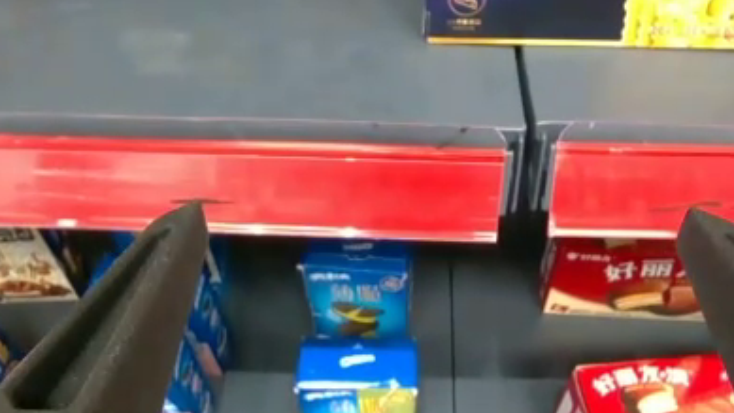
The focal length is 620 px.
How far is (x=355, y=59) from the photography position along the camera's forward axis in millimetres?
287

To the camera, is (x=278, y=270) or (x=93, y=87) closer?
(x=93, y=87)

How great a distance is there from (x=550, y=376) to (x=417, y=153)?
1.419 feet

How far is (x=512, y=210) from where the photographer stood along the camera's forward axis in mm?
259

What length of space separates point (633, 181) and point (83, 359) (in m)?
0.224

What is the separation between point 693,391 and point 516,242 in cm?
26.5

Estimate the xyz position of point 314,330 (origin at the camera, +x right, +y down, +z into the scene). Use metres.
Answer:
(-0.055, 0.130, 0.635)

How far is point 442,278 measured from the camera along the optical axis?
26.83 inches

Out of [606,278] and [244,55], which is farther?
[606,278]

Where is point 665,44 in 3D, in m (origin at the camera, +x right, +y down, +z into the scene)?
(0.139, -0.076, 0.281)

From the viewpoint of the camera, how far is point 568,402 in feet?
1.677

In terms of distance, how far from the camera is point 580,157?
0.814 feet

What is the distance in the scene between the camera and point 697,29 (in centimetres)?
27.3

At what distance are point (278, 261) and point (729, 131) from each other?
1.714 feet

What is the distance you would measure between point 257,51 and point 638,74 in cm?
17.4

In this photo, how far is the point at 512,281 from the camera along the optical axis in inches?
26.49

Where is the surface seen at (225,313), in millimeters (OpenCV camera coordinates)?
(-148, 114, 648)

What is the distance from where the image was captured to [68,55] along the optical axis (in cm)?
29.5

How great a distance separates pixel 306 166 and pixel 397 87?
0.179 feet

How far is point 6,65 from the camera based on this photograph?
0.292 m

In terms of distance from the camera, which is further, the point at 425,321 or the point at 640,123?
the point at 425,321
